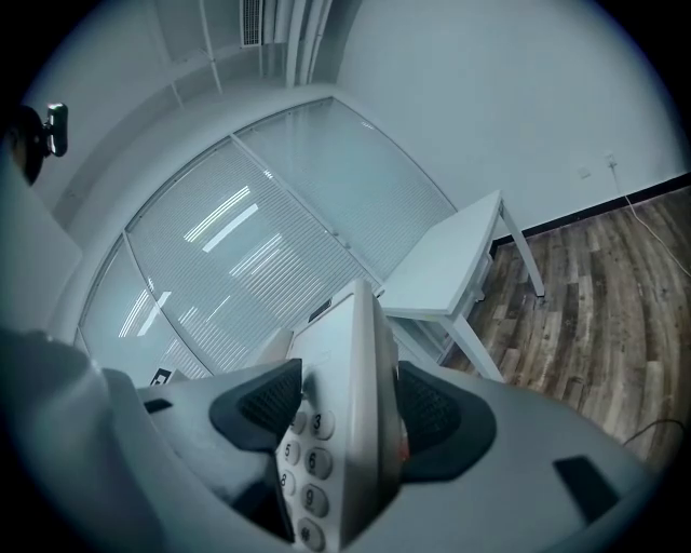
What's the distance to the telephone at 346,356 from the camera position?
84 mm
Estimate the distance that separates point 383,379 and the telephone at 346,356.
24 mm
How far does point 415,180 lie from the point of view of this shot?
1232 mm
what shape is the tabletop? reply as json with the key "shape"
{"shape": "rectangular"}
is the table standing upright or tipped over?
standing upright
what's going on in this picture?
a gripper with black pads is holding a pale phone-like device with a number keypad, in a room with glass partitions, white walls and a wood-look floor.
